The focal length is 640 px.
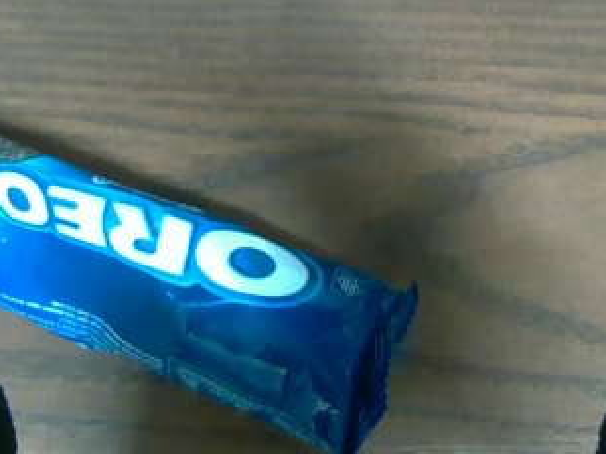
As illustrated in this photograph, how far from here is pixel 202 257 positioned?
163 millimetres

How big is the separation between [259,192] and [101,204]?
5.9 cm

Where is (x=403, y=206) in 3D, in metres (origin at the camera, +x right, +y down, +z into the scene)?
(0.033, -0.007, 0.208)

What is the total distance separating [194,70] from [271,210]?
0.194ft

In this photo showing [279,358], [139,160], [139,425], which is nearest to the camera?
[279,358]

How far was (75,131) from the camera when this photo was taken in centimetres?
21.7

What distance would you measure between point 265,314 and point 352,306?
2.2 centimetres

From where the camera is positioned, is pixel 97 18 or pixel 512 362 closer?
pixel 512 362

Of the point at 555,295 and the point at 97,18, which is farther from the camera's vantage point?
the point at 97,18

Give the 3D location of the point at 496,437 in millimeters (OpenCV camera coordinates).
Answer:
(56, 60, 188)

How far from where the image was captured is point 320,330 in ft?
0.522

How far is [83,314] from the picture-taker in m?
0.168

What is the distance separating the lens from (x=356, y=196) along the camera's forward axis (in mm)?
210

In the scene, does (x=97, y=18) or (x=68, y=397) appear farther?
(x=97, y=18)

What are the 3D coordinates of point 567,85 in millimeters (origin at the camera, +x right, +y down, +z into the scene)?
(92, -49, 220)

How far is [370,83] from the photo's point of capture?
221 mm

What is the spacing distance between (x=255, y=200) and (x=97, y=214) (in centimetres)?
5.9

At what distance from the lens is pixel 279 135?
0.216 metres

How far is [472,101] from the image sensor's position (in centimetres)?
21.9

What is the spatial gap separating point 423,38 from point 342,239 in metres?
0.081

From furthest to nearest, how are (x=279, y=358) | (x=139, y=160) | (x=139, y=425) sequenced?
(x=139, y=160) → (x=139, y=425) → (x=279, y=358)

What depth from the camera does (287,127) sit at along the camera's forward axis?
0.712 feet

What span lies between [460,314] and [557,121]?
0.076m
